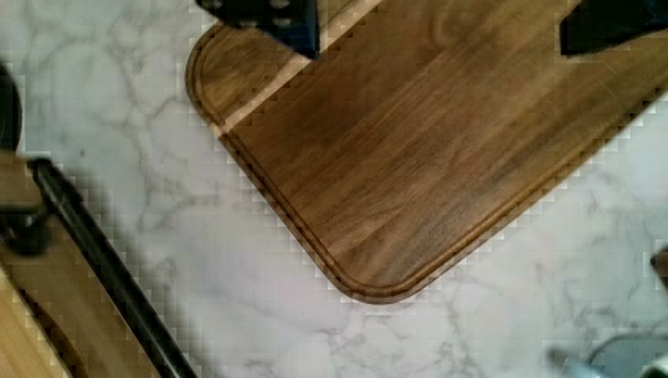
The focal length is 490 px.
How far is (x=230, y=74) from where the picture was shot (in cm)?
45.5

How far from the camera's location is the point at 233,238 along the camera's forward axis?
0.455m

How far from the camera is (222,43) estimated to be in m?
0.460

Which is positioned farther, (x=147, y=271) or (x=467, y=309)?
(x=147, y=271)

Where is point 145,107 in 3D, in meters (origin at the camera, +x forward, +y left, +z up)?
(0.476, 0.191, 0.074)

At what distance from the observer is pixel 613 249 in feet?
1.363

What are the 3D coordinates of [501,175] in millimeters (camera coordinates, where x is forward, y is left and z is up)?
(419, -138, 7)

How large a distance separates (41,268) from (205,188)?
14.7 cm

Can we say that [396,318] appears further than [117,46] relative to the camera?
No

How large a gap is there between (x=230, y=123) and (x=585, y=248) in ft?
1.091

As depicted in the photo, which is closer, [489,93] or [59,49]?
[489,93]

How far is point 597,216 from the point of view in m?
0.418

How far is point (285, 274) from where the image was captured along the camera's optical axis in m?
0.446

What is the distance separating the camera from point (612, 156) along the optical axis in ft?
1.371

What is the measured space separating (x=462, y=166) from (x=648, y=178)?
15.7 centimetres

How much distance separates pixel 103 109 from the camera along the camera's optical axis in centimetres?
48.2

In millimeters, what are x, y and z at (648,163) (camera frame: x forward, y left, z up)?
(416, -262, 18)

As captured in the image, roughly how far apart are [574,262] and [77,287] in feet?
1.384

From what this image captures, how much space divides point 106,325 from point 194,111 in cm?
20.5

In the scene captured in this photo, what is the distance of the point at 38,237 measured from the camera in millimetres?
391

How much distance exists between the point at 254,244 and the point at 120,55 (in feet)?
0.761
